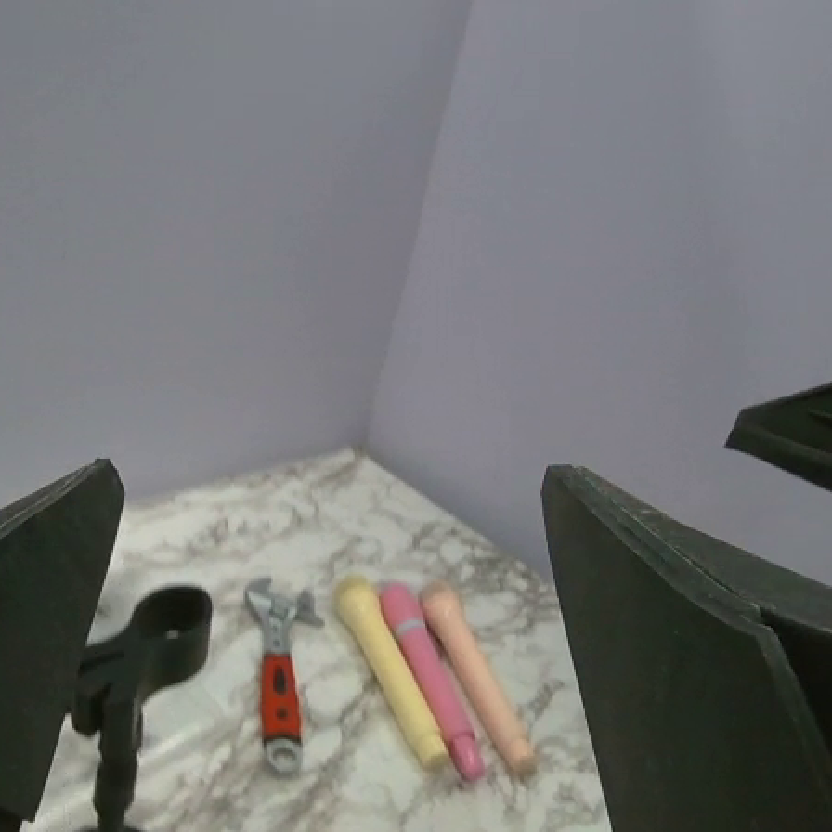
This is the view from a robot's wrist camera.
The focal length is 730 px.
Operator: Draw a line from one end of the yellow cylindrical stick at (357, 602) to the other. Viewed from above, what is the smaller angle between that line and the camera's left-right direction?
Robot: about 60 degrees
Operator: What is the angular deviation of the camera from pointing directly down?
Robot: about 67 degrees
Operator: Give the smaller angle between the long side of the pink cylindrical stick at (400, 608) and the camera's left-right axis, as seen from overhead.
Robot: about 66 degrees
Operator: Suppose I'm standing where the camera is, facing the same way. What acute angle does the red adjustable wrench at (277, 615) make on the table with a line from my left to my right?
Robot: about 73 degrees
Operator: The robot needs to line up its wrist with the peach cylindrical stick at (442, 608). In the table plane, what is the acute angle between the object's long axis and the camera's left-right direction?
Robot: about 65 degrees
